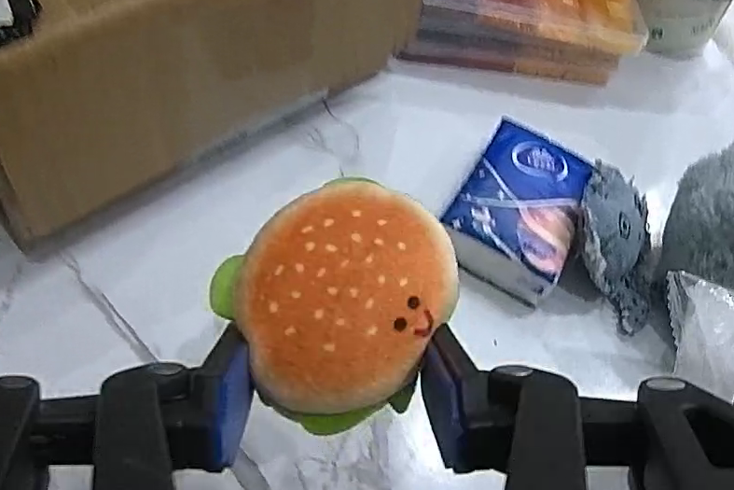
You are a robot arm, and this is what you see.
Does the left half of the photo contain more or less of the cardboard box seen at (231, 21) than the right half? more
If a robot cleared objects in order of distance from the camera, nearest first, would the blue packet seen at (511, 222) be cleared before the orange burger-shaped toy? no
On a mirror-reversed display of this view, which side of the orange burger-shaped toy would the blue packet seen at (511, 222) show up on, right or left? left
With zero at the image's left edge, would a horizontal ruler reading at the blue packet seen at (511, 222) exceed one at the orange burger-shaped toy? yes
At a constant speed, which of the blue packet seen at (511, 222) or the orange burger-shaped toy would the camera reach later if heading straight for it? the blue packet
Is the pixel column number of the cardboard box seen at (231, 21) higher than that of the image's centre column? no
